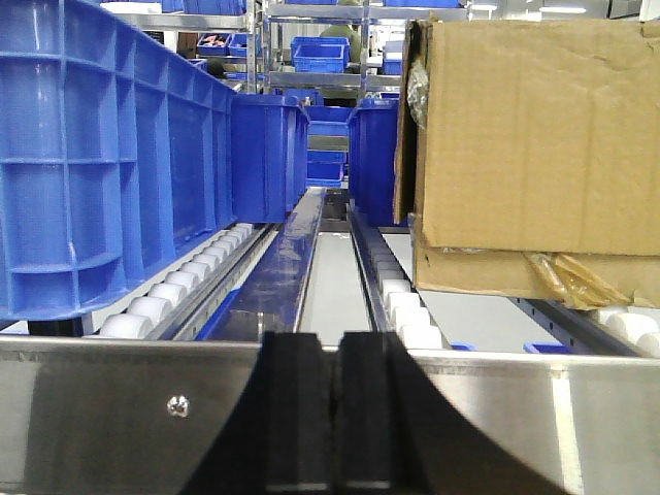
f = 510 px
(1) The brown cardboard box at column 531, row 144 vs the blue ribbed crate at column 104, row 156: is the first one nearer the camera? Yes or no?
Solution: No
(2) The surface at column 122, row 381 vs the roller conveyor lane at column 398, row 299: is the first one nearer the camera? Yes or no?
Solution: Yes
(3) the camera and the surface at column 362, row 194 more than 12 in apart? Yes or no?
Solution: Yes
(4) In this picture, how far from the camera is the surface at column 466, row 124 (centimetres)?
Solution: Estimated at 34.6 cm.
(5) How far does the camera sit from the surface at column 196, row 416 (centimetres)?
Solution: That's 20.9 cm.
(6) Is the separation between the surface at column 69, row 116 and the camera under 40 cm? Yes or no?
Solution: Yes
